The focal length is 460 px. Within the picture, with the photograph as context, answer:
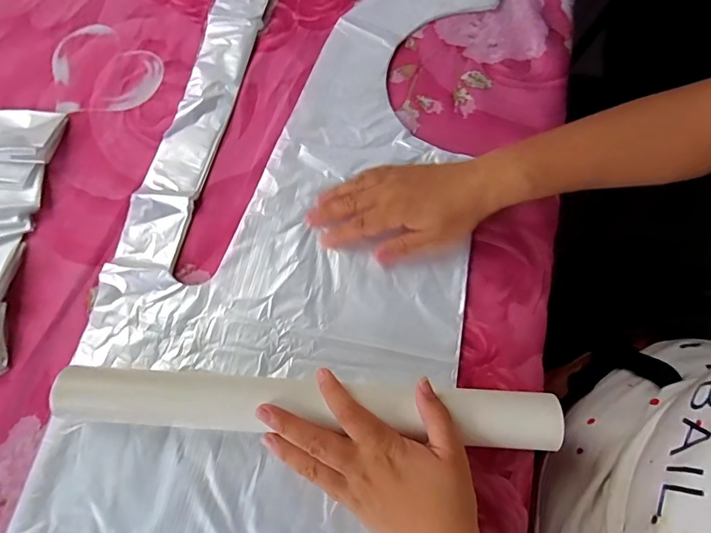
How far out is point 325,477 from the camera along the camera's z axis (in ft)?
1.024

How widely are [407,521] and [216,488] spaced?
0.476ft

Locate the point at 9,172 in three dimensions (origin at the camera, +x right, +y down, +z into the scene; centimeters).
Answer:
(-32.0, -8.7, 42.4)

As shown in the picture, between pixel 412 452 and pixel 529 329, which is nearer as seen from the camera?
pixel 412 452

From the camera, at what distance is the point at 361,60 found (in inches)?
18.34

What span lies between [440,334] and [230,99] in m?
0.308

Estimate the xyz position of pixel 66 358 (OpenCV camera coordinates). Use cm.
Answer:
(-23.8, 7.6, 37.8)

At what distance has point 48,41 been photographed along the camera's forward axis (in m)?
0.490

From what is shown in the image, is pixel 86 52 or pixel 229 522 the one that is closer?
pixel 229 522

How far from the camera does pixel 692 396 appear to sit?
26.2cm

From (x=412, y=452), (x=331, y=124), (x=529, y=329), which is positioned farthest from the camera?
(x=331, y=124)

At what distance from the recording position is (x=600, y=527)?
0.330 metres

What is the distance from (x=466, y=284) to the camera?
1.272ft

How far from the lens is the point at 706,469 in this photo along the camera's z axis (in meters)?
0.228

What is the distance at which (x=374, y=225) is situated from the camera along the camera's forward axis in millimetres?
383

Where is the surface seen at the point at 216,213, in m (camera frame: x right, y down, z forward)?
(-0.127, -0.049, 0.419)

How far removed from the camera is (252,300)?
389 millimetres

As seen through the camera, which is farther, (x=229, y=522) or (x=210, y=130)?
(x=210, y=130)

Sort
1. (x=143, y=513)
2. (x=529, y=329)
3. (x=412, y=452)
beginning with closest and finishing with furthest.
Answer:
(x=412, y=452) → (x=143, y=513) → (x=529, y=329)

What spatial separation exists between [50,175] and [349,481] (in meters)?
0.389

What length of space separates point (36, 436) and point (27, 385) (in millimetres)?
43

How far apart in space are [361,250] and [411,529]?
21.1cm

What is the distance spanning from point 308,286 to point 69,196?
0.805 feet
